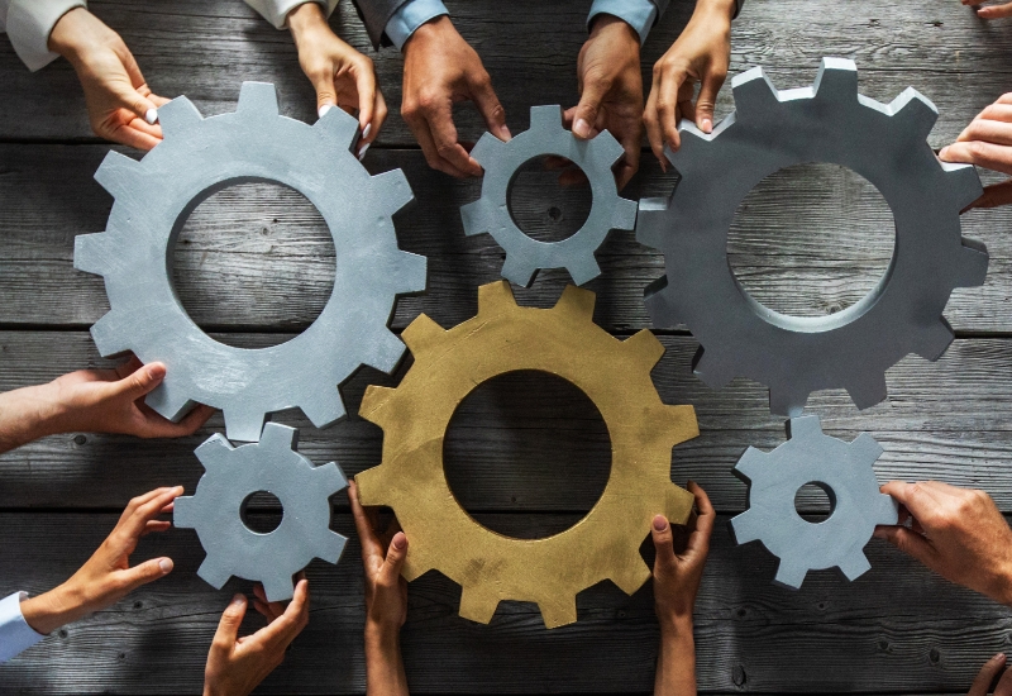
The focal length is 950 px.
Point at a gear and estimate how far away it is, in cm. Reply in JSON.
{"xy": [776, 149], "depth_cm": 95.8}
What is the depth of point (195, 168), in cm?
101.2
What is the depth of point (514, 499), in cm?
113.5
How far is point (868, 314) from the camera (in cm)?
99.7
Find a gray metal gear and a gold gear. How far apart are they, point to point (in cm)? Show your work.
Gray metal gear: at (167, 214), depth ≈ 101.7 cm
Gold gear: at (568, 362), depth ≈ 102.1 cm
Difference in the image plane ≈ 45.9 cm
Depth difference = 102.1 − 101.7 = 0.4 cm
Distance = √(difference in the image plane² + depth difference²) = √(45.9² + 0.4²) = 45.9 cm
